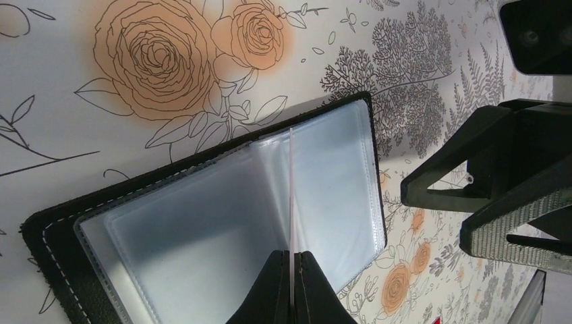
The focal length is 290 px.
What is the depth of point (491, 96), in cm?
30.1
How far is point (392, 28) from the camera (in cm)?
17.8
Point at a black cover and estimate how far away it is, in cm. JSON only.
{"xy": [58, 253], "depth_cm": 8.4}
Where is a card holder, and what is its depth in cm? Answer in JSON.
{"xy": [177, 242], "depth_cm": 9.9}
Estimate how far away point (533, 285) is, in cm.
57.9
